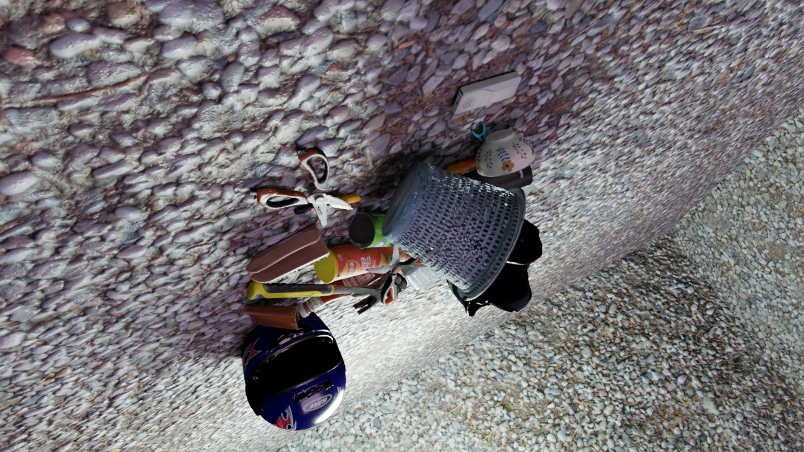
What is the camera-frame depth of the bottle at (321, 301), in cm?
129.5
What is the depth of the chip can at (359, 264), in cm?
120.0
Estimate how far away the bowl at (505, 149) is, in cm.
109.0
